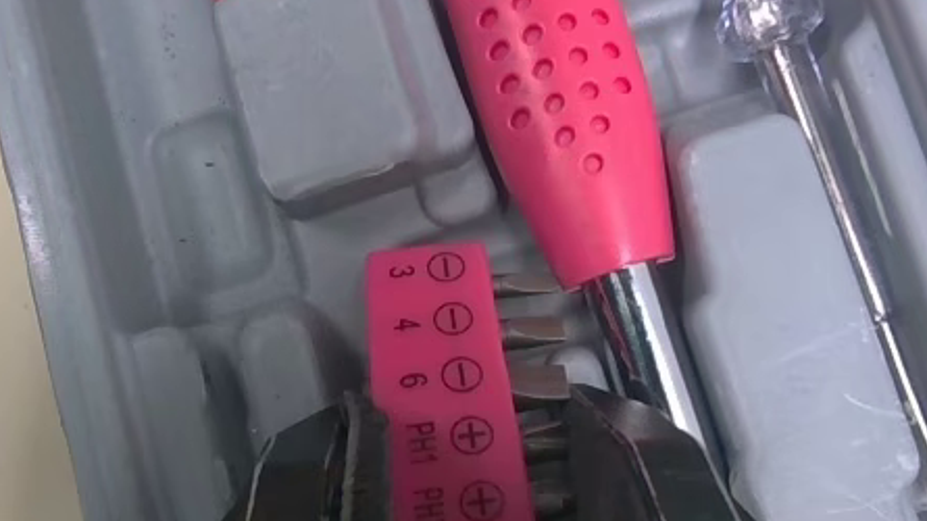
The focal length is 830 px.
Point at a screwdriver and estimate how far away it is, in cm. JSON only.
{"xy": [550, 65], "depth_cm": 10.6}
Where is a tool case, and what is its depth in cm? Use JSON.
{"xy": [213, 155], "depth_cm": 12.1}
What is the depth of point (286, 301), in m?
0.116
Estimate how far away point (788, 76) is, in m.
0.109
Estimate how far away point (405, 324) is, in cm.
9.9
